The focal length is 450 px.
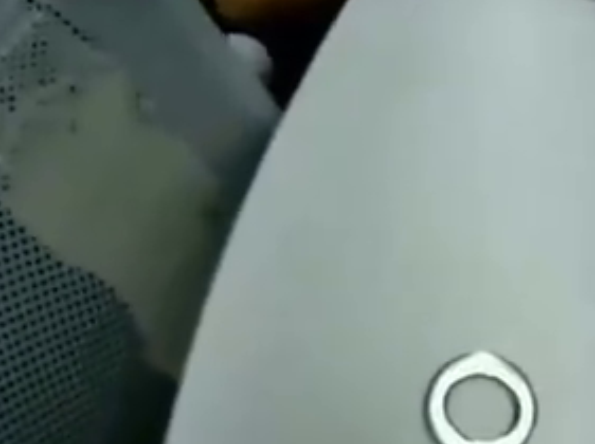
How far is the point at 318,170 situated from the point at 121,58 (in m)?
0.099

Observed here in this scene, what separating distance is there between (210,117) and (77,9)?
0.084m

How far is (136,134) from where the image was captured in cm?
17.8

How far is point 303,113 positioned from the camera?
0.724 feet

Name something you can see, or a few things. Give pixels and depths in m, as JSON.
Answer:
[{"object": "bench", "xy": [541, 96], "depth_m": 0.207}]

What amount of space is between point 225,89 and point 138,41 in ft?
0.165

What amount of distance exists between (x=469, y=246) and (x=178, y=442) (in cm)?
12.5

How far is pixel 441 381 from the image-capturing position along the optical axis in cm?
12.8

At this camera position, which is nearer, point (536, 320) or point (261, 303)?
point (536, 320)

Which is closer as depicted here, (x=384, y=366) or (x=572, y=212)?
(x=384, y=366)

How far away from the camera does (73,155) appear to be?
154 millimetres

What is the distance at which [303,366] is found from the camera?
141 mm

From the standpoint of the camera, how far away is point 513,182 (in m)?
0.173

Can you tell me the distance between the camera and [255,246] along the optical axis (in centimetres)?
17.5

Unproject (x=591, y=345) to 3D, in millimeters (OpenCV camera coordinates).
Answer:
(99, 38, 125)

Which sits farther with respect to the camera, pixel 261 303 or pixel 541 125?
pixel 541 125

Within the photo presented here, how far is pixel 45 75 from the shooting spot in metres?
0.143

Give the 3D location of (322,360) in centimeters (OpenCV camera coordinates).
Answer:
(0.8, 4.5, 14.1)
